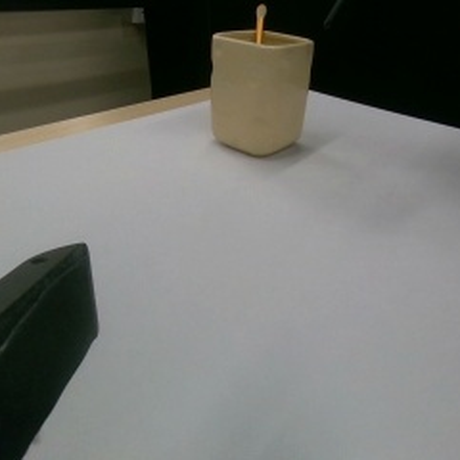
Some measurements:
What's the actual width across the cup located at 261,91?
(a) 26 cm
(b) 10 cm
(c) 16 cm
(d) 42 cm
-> (b)
